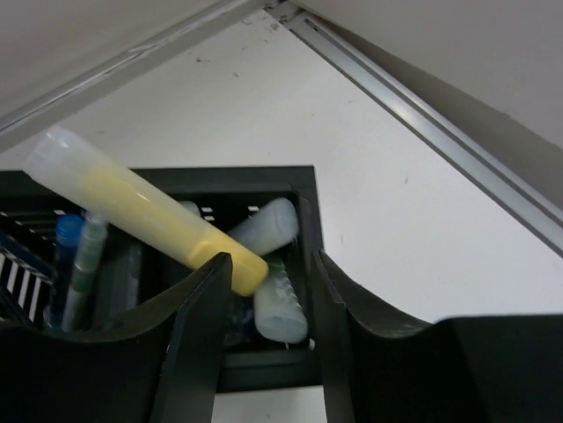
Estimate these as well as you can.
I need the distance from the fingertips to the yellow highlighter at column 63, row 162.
8.9 cm.
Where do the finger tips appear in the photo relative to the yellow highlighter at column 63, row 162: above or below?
Below.
